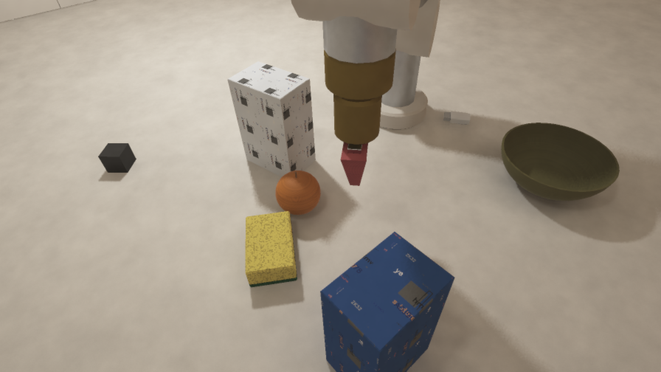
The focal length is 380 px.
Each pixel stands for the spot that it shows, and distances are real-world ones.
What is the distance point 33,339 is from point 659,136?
99.7cm

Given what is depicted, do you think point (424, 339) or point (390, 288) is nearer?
point (390, 288)

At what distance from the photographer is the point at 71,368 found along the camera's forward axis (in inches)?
16.20

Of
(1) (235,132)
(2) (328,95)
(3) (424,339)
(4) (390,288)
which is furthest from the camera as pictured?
(2) (328,95)

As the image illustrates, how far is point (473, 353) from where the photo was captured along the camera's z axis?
41.2 cm

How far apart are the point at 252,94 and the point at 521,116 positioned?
1.693ft

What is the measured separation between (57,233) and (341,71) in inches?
19.10

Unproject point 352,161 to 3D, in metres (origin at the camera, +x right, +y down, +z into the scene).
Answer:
(0.023, -0.027, 0.405)

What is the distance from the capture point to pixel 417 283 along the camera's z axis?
1.015 feet

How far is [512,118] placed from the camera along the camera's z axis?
0.721m

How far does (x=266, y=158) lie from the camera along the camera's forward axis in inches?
24.10

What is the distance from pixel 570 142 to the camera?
609 mm

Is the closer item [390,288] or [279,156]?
[390,288]

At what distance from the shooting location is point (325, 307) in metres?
0.318

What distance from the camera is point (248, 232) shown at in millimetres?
498

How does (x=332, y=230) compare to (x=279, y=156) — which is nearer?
(x=332, y=230)

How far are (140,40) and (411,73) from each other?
78.1 cm

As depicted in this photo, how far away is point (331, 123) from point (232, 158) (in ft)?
0.653

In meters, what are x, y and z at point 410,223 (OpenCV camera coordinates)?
(0.116, 0.054, 0.544)

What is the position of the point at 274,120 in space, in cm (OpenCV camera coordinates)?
(-8.1, -9.4, 53.9)

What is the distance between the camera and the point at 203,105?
783mm

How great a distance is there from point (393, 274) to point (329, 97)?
0.547m

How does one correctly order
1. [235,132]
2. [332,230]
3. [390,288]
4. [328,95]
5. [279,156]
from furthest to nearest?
[328,95], [235,132], [279,156], [332,230], [390,288]
